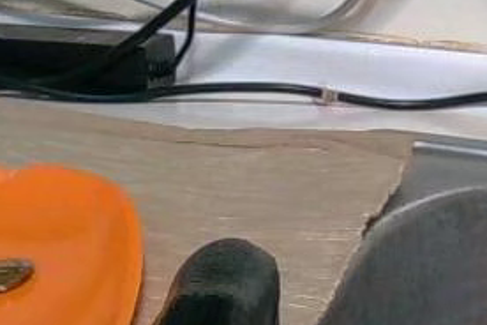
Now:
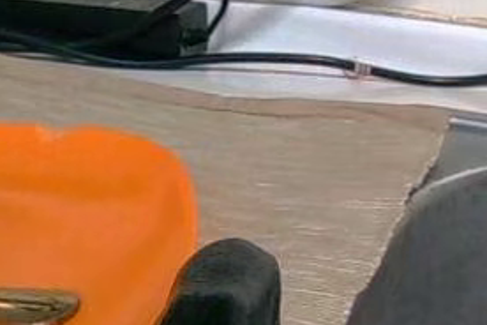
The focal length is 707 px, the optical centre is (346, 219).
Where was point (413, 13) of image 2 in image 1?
[379, 38]
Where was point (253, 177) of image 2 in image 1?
[211, 211]
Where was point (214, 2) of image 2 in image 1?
[180, 34]
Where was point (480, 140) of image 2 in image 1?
[446, 163]
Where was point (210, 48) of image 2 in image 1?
[178, 80]
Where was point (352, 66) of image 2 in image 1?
[319, 92]
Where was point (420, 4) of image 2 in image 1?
[386, 29]
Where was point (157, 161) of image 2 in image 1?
[111, 199]
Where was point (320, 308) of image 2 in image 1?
out of view
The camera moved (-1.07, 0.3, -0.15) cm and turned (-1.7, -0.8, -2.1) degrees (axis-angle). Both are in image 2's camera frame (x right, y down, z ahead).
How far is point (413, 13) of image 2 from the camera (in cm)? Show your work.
Match in image 1: (379, 38)
Lens distortion: small
Without the rotation = (379, 38) rotated by (1.7, 0.8, 2.1) degrees = (396, 17)
Shift in x = 396 - 413 = -17 px
Pixels from centre = 396 - 346 = 50 px
Depth = (focal length * move right - pixels from centre * move ahead) / shift = (707 * (-1.07) - 50 * (-0.15)) / (-17) = (-756.49 - (-7.5)) / (-17) = -748.99 / (-17) = 44.1 cm
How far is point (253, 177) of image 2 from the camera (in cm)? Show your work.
Match in image 1: (211, 211)
Lens distortion: small
Without the rotation = (211, 211) rotated by (1.7, 0.8, 2.1) degrees = (222, 185)
Shift in x = 222 - 253 = -31 px
Pixels from centre = 222 - 346 = -124 px
Depth = (focal length * move right - pixels from centre * move ahead) / shift = (707 * (-1.07) - (-124) * (-0.15)) / (-31) = (-756.49 - 18.6) / (-31) = -775.09 / (-31) = 25.0 cm
